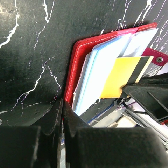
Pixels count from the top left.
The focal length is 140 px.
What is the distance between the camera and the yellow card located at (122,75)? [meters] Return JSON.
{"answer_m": 0.190}
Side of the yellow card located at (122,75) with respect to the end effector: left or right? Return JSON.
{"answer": "right"}
